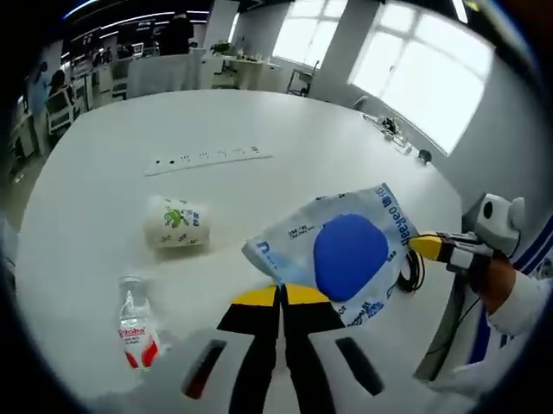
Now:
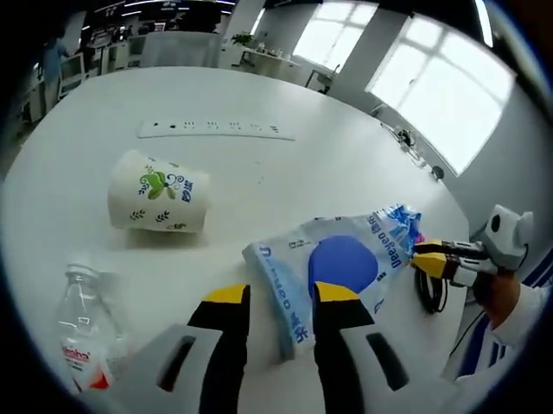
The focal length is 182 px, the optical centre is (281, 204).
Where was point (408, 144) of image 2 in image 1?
[392, 132]
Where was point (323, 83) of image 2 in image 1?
[305, 81]
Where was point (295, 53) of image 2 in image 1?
[275, 53]
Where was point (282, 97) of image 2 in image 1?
[262, 111]
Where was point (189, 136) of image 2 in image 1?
[187, 169]
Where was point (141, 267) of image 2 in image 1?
[170, 273]
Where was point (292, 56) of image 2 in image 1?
[272, 58]
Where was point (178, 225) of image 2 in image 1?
[193, 241]
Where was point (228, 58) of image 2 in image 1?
[209, 69]
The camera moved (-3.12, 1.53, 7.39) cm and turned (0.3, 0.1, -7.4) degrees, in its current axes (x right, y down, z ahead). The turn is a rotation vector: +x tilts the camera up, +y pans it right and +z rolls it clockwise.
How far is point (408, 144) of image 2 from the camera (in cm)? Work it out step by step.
Match in image 1: (392, 132)
Lens distortion: too large to triangulate
Estimated depth ≈ 123.2 cm
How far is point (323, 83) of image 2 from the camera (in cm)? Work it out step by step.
Match in image 1: (305, 81)
Lens distortion: too large to triangulate
Estimated depth ≈ 232.3 cm
